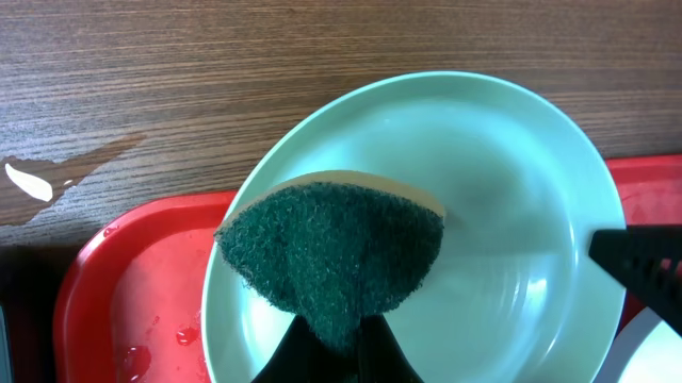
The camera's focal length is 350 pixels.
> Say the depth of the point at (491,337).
17.0 cm
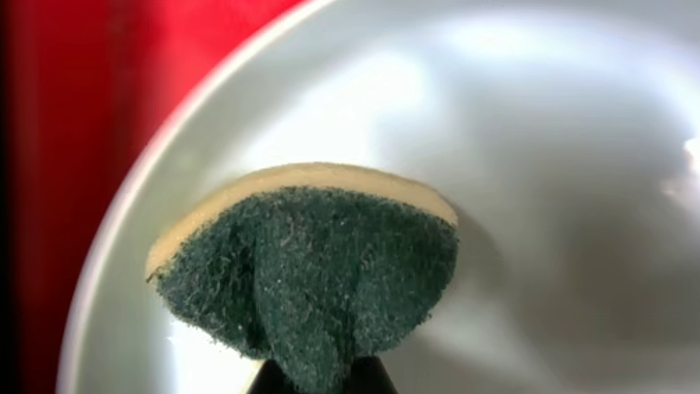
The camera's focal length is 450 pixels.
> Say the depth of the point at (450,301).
10.7 cm
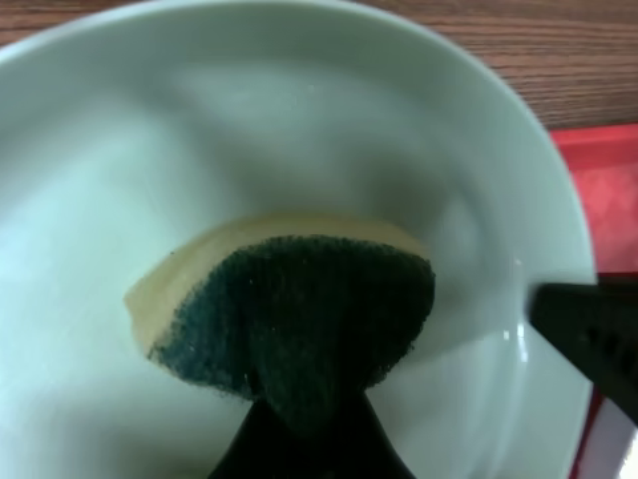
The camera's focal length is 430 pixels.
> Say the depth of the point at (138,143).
8.4 cm
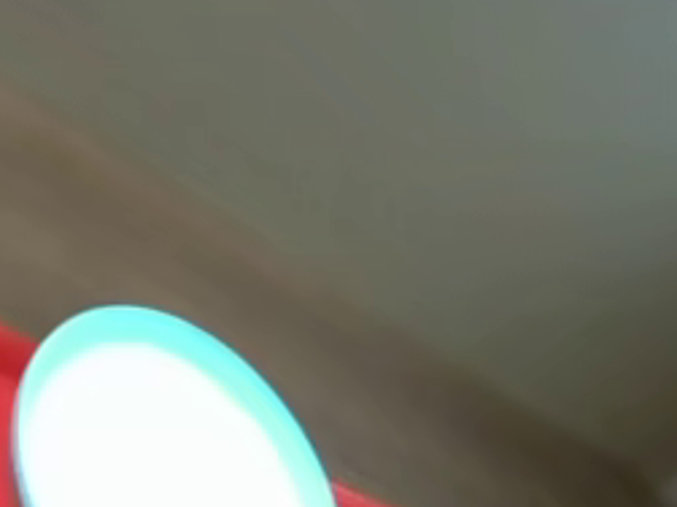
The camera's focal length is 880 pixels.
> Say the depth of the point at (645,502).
101.1 cm
